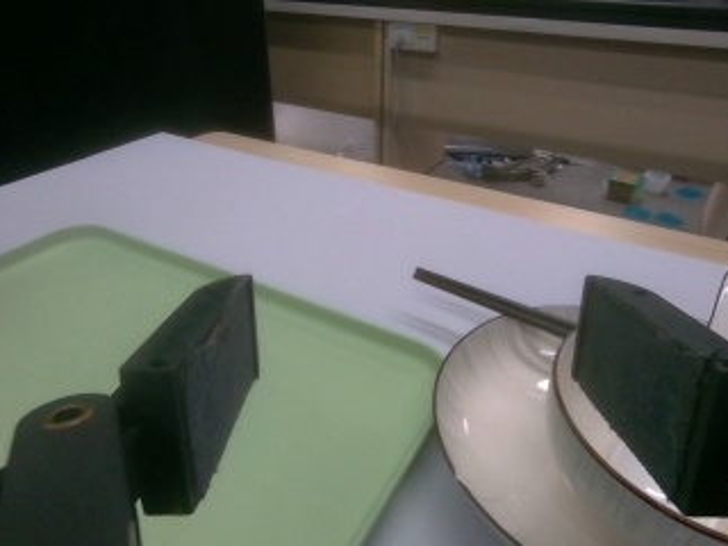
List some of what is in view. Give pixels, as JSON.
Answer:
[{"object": "bowl", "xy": [617, 442]}]

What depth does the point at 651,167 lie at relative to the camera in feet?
4.949

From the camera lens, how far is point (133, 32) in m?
0.814

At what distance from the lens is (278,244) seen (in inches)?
17.35

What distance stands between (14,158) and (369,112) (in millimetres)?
1307

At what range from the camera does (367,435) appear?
26.7cm

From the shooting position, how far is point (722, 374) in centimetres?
6.4

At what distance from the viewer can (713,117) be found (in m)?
1.354

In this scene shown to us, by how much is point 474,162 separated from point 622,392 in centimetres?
224.5

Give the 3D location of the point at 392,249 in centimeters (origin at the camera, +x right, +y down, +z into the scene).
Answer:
(2.5, -2.1, 43.4)

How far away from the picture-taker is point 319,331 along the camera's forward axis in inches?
13.35

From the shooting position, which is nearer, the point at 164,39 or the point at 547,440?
the point at 547,440

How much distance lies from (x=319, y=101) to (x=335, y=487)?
6.152 feet

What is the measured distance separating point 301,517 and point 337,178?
0.400m

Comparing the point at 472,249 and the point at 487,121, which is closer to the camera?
the point at 472,249

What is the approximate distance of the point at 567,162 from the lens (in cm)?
234.4

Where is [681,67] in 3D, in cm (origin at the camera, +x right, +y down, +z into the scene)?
(87.7, -56.9, 134.4)
